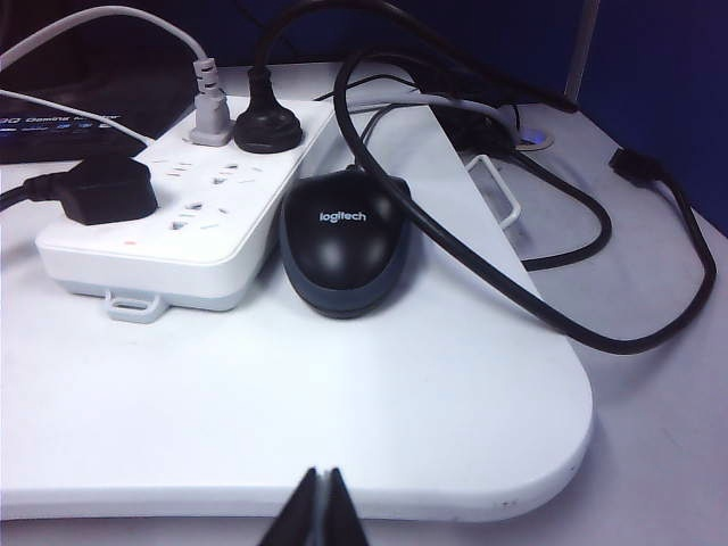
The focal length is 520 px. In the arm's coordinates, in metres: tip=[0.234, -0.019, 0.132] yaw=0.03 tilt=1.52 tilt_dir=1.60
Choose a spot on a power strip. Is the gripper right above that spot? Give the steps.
Power strip: pixel (183, 216)
Spot straight below the gripper: below the picture
Error right in the picture ≈ -0.079 m
Error up in the picture ≈ 0.147 m
Picture right, in the arm's axes = (cos(yaw), sin(yaw)) = (cos(0.03), sin(0.03)) = (1.000, 0.030)
Picture up, in the arm's axes = (-sin(yaw), cos(yaw)) = (-0.030, 1.000)
Move = error right * picture right + error up * picture up = -0.079 * (1.000, 0.030) + 0.147 * (-0.030, 1.000) = (-0.083, 0.145) m
Goal = tip + move = (0.234, -0.019) + (-0.083, 0.145) = (0.151, 0.126) m
Length of the move = sqrt((-0.083)^2 + 0.145^2) = 0.167 m
Lined up (within 0.02 m)? 0.167 >= 0.02, so no
